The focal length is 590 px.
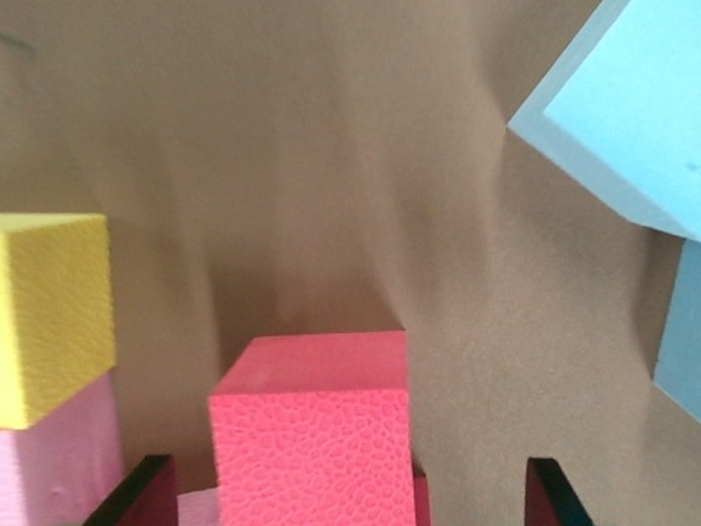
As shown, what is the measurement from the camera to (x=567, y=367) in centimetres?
22.7

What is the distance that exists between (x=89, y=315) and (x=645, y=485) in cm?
22.7

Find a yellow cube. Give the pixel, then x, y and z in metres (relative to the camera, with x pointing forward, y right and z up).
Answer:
(2, 318), at (0.178, -0.101, -0.016)

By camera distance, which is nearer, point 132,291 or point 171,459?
point 171,459

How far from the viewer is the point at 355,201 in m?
0.224

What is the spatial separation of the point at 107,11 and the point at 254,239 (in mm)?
97

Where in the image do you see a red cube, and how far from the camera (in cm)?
[310, 451], 16.6 cm

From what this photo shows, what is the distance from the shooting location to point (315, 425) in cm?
16.4

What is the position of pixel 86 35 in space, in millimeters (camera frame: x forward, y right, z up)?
(222, -96, 83)

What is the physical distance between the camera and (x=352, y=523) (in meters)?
0.170

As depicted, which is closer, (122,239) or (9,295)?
(9,295)

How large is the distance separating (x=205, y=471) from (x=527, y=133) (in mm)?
184

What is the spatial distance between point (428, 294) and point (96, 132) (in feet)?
0.456

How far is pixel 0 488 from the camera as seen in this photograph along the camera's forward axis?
7.24 inches

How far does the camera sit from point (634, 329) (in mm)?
223

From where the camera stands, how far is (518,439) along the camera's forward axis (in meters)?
0.234

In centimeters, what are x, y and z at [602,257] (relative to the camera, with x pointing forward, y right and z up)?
(21.9, 9.6, 0.2)

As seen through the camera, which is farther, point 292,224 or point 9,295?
point 292,224

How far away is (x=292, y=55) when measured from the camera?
0.217 m
